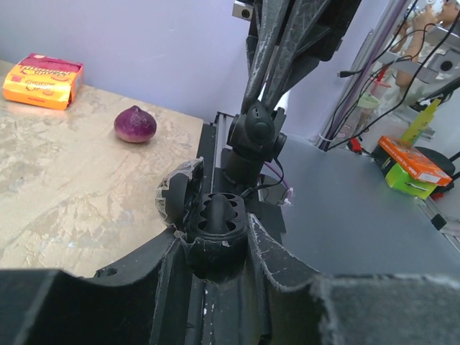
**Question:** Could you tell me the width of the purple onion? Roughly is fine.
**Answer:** Maybe 7 centimetres.

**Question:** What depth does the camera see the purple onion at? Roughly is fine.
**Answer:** The purple onion sits about 50 centimetres away.

